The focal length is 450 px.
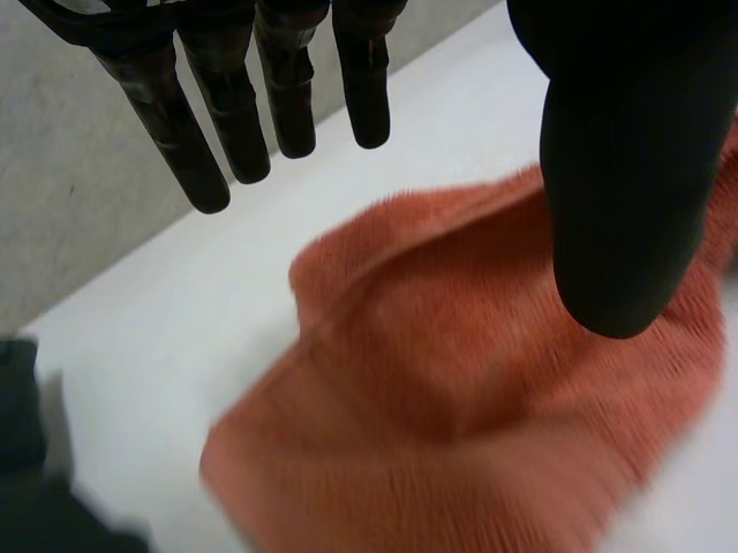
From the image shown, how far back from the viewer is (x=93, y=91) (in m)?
0.533

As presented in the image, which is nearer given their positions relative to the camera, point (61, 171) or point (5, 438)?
point (5, 438)

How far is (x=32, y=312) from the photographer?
55.0cm

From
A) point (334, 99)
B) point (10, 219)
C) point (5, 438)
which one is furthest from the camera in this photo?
point (334, 99)

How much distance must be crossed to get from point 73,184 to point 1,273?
0.130 metres

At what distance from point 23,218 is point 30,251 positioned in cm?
4.0

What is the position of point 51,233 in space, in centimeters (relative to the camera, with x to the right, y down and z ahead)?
(-38.5, -5.7, 54.1)

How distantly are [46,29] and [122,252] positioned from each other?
262mm

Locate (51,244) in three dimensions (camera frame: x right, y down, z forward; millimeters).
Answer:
(-387, -43, 544)

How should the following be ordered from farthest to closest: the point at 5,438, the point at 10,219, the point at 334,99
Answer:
the point at 334,99
the point at 10,219
the point at 5,438

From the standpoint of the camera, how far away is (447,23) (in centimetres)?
81.7

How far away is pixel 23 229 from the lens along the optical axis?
0.525 m

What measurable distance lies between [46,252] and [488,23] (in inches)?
29.19

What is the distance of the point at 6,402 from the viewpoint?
252mm

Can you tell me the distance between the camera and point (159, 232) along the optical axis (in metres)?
0.612

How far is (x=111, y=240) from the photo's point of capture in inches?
22.88

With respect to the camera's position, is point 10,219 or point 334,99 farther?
point 334,99

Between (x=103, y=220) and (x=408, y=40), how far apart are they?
568mm

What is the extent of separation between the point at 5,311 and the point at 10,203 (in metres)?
0.129

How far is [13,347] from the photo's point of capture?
12.29 inches

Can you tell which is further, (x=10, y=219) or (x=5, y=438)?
(x=10, y=219)

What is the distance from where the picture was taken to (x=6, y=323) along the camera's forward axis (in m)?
0.537

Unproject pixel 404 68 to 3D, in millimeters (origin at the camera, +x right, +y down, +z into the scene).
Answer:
(57, -354, 752)
